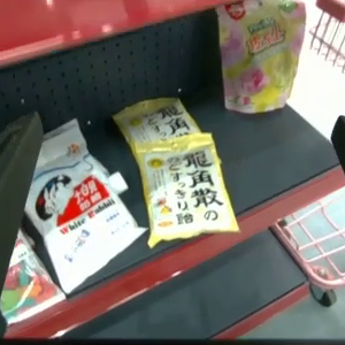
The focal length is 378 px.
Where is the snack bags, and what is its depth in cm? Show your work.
Position in the image: (179, 185)
Opposite edges: (145, 195), (222, 181)
Apparent size = sqrt((222 - 145)^2 + (195 - 181)^2) = 78 px
Physical size: about 12.3 cm
Depth = focal length * physical size / apparent size = 378 * 12.3 / 78 = 59.6 cm
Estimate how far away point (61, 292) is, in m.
0.502
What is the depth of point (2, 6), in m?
0.206
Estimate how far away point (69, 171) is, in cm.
57.6
